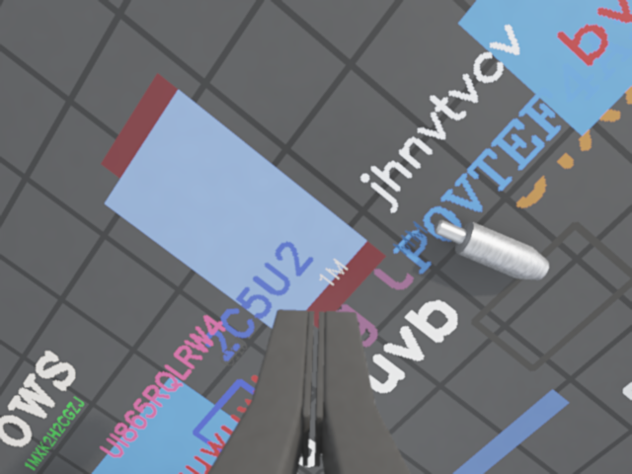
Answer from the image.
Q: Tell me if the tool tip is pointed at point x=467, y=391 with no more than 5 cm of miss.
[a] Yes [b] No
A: [b]
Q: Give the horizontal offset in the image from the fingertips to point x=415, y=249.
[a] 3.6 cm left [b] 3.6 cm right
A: [b]
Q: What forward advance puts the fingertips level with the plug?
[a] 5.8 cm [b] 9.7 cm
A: [a]
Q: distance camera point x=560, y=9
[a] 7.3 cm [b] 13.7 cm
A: [b]
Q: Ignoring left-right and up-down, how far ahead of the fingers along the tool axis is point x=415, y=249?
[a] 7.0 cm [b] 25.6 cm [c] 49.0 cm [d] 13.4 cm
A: [a]
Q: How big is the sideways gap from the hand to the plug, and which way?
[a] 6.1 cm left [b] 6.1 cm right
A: [b]
